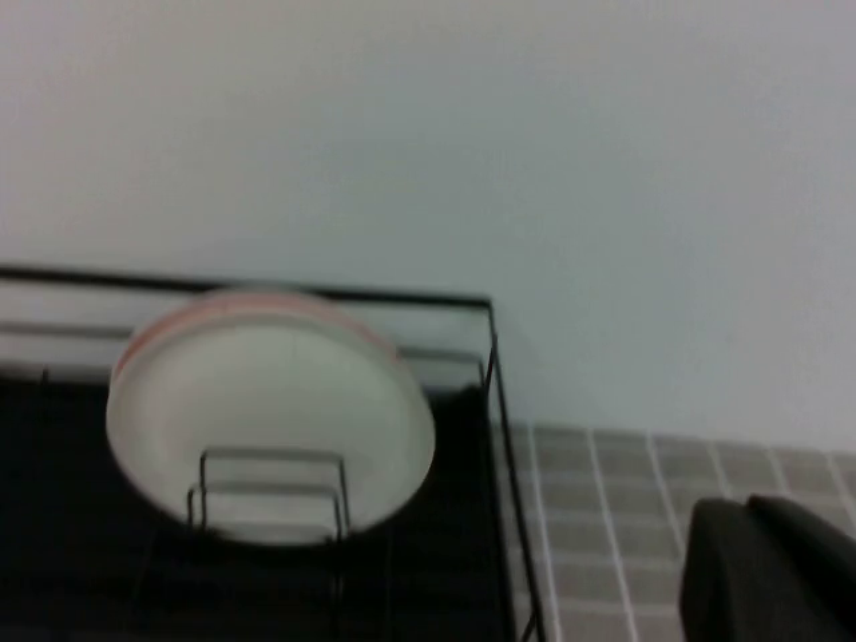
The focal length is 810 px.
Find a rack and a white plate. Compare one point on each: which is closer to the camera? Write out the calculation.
Rack: pixel (491, 388), depth ≈ 62.3 cm
White plate: pixel (265, 373), depth ≈ 45.5 cm
Comparison: 45.5 < 62.3
Closer to the camera: white plate
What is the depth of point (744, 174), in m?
0.504
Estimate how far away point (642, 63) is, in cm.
46.2
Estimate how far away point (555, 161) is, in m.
0.500
